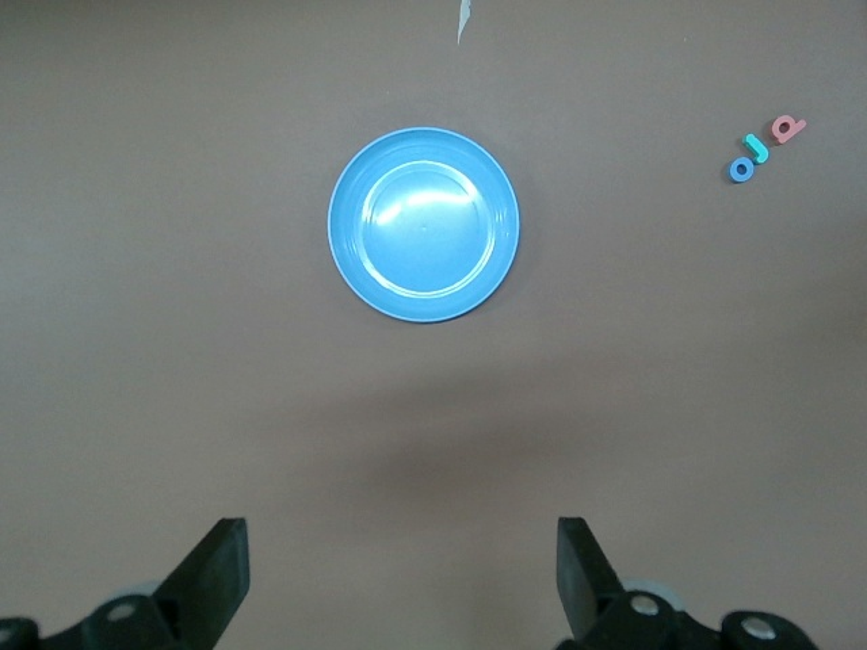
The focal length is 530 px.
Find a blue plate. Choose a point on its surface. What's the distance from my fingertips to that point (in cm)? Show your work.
Where the fingertips would meet: pixel (404, 529), depth ≈ 16.4 cm
Blue plate: pixel (423, 213), depth ≈ 55.5 cm
Ahead = object depth - fingertip depth = 55.5 - 16.4 = 39.1 cm
Right of the fingertips ≈ -0.5 cm
Down from the fingertips ≈ -18.7 cm
Total distance = √(ahead² + right² + down²) = √(39.1² + (-0.5)² + (-18.7)²) = 43.3 cm
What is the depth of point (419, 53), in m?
0.540
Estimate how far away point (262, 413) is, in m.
0.587
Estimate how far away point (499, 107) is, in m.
0.546
